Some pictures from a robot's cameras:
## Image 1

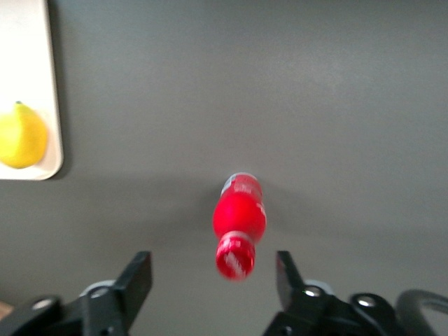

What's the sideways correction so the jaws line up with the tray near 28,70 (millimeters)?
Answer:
252 left
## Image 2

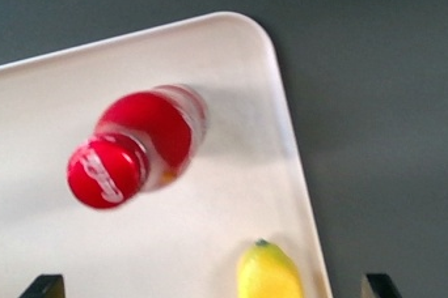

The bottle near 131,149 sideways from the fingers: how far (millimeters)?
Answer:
31 left
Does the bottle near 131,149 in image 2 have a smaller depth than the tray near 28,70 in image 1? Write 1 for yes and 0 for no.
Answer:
1
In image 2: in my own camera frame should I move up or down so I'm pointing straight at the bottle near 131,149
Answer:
up
